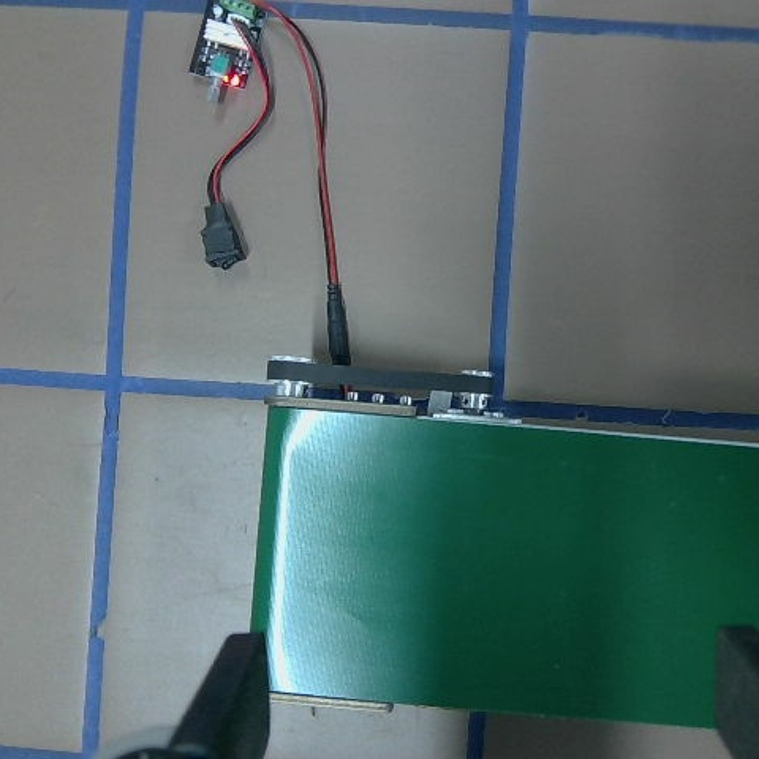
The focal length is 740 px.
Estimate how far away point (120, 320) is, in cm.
46.3
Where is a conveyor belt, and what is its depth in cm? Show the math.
Position in the image: (598, 587)
Endpoints: (587, 716), (607, 434)
Size in pixels = √((607 - 587)² + (716 - 434)²) = 283 px
Actual size ≈ 14.6 cm
Distance = focal length · actual size / size in pixels = 740 · 14.6 / 283 = 38.2 cm
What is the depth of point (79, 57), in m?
0.455
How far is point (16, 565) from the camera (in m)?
0.471
